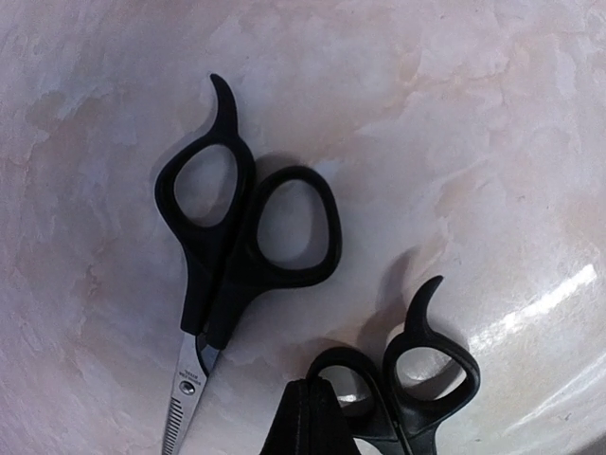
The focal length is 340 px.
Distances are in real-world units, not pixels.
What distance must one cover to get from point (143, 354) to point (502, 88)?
0.145m

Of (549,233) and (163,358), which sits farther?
(163,358)

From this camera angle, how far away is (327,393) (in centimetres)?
8.1

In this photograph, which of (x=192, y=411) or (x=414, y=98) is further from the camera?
(x=192, y=411)

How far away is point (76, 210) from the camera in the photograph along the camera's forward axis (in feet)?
0.340

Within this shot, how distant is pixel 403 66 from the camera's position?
0.075 metres

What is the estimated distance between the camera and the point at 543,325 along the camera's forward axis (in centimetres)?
8.0

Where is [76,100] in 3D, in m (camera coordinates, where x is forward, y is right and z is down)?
(0.095, -0.082, -0.046)

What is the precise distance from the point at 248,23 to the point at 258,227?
5.8 centimetres

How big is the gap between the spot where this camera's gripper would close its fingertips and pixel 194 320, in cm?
4.1

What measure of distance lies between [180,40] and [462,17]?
8.0cm

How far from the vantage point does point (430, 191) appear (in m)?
0.080

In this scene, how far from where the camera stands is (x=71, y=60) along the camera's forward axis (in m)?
0.093

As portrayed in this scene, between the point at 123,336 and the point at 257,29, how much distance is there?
114 millimetres

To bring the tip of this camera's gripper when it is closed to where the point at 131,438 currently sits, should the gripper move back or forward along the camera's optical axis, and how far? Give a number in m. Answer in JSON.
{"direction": "forward", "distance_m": 0.031}

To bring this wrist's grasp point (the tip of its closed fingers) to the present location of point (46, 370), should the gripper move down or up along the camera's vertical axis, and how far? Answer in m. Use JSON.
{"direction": "down", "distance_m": 0.025}

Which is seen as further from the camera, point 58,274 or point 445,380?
point 58,274

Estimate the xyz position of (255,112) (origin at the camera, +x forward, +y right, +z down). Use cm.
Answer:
(8.5, -1.3, -3.1)

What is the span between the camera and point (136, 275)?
0.103m

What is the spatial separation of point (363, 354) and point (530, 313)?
52 millimetres

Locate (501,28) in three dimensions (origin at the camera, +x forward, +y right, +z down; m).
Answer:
(0.067, 0.053, -0.053)

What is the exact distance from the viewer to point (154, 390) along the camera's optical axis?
0.371ft

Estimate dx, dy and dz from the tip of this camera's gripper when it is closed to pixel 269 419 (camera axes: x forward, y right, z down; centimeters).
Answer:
(1.0, -1.3, 1.7)

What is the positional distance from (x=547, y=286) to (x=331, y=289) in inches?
2.52

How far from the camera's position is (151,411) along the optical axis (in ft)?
0.383
